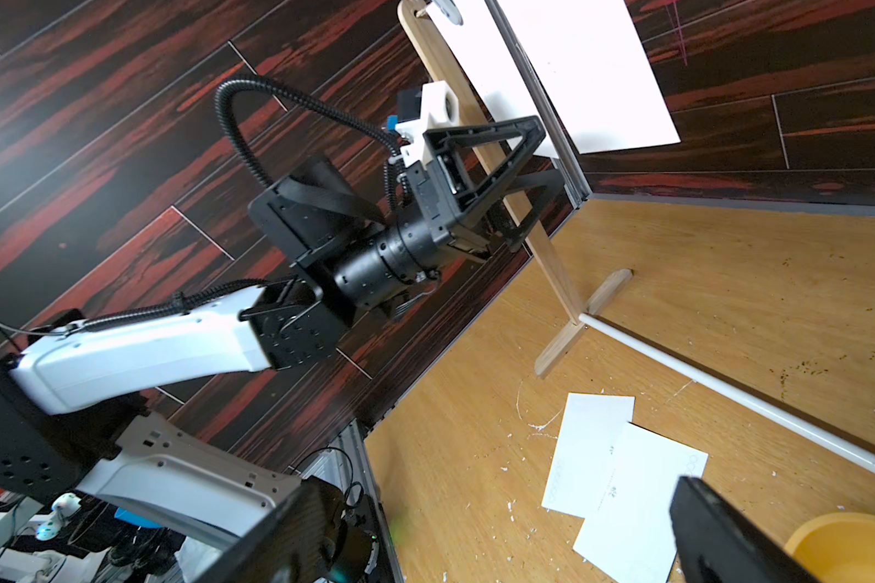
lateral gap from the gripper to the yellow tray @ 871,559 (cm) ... right: 26.5
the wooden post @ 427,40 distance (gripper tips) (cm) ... 39.5
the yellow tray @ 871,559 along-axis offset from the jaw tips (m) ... 0.093
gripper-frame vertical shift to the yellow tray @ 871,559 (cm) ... down: 18.4
